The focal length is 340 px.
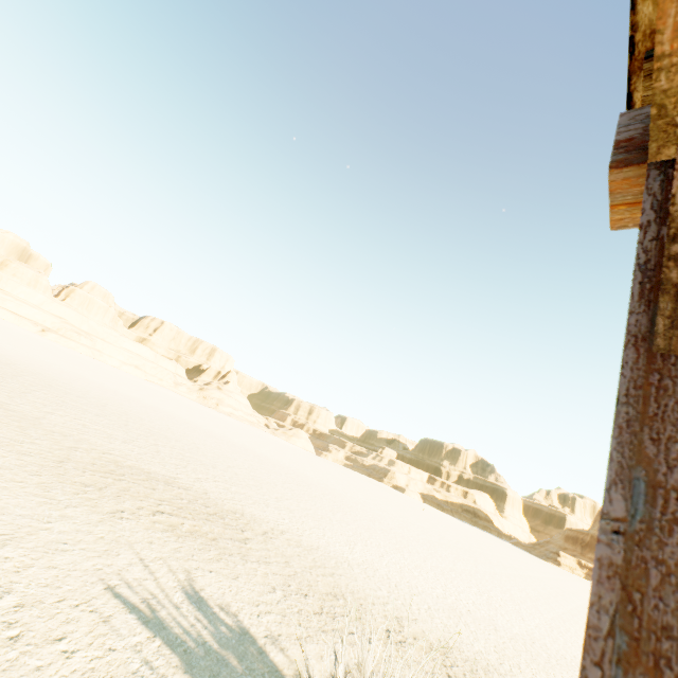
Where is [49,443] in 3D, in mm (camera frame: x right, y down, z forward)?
(-6824, 2458, 7984)

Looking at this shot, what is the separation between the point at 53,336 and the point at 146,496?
3199 inches

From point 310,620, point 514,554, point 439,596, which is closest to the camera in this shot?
point 310,620

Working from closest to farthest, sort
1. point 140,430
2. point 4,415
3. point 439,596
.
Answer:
1. point 4,415
2. point 439,596
3. point 140,430

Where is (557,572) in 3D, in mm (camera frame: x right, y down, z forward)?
(33839, 36133, 52438)

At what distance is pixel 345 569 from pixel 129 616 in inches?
238

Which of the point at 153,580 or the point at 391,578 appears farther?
the point at 391,578

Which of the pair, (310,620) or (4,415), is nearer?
(310,620)

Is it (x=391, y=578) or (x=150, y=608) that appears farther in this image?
(x=391, y=578)

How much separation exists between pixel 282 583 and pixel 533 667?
6.12 meters

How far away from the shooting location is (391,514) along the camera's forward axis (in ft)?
90.3

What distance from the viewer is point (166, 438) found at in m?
16.0

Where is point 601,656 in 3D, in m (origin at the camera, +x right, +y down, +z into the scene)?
(0.29, 0.35, 0.38)

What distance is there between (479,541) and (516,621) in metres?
37.4

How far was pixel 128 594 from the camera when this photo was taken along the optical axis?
3971 mm

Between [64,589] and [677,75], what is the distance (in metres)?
5.55

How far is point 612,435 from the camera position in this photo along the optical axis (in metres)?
0.47

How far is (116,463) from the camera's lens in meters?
8.71

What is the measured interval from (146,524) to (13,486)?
6.78ft

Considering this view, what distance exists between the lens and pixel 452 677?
5.42m

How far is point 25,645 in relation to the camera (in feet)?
9.18

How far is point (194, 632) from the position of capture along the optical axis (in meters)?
3.82

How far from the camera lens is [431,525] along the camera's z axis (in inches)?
1335
